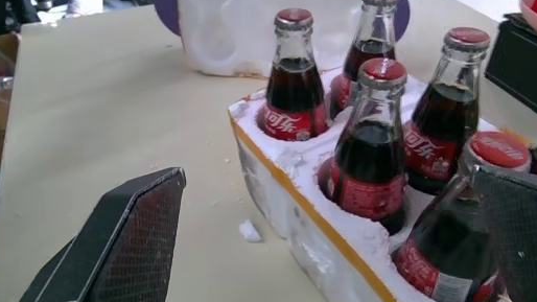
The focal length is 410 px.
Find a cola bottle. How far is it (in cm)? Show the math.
Location: (445, 117)
Endpoints: (421, 97), (477, 122)
Size in the image = √((477 − 421)² + (122 − 97)²) = 61 px
Actual size ≈ 4.1 cm
Distance = focal length × actual size / size in the image = 410 × 4.1 / 61 = 27.6 cm
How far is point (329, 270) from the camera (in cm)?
27.9
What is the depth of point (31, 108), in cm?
54.5
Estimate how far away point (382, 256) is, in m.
0.231
